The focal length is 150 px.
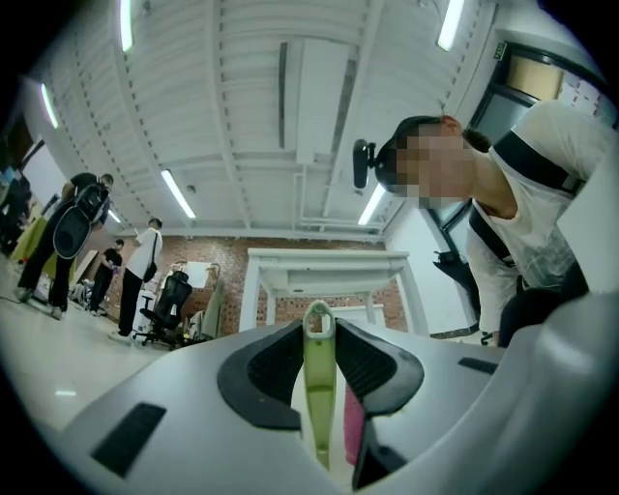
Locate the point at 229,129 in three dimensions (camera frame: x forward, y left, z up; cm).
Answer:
(170.9, 131.6, 183.3)

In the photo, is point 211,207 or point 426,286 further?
point 211,207

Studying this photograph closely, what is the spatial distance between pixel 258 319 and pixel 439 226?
3.736m

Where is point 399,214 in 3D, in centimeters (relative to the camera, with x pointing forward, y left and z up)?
(308.5, -197.4, 77.0)

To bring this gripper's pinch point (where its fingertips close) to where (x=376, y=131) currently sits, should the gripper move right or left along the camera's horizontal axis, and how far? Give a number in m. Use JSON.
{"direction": "right", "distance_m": 0.973}

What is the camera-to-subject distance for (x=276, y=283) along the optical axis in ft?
2.942

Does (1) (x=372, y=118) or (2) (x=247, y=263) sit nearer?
(1) (x=372, y=118)

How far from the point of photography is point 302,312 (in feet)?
8.292

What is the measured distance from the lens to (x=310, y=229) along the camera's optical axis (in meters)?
3.546

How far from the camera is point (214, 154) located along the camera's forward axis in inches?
78.48

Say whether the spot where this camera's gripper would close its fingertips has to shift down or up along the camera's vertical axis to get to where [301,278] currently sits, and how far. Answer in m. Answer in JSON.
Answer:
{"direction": "down", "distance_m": 0.093}

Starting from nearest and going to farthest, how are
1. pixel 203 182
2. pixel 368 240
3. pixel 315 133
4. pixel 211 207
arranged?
pixel 315 133, pixel 203 182, pixel 211 207, pixel 368 240

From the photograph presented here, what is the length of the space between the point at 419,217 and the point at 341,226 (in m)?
1.690

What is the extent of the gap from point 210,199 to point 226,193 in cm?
48.5

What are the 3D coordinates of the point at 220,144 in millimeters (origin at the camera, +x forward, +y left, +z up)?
(1725, 1440, 1564)

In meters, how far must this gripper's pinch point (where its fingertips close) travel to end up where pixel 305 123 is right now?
2.192

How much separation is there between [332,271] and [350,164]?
7.868 ft

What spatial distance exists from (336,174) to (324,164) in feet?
0.932

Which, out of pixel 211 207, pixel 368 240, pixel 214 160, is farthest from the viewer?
pixel 368 240

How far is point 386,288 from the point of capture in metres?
2.970

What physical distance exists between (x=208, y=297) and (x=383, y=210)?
431.1cm

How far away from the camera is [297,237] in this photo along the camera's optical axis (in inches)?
134.09

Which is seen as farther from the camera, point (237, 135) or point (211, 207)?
point (211, 207)

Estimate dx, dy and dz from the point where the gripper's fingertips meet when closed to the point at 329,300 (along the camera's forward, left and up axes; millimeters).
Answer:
(2608, -271, -970)

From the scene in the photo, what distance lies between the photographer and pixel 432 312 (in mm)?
2054

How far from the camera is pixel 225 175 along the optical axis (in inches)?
93.18

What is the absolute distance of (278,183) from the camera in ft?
8.707
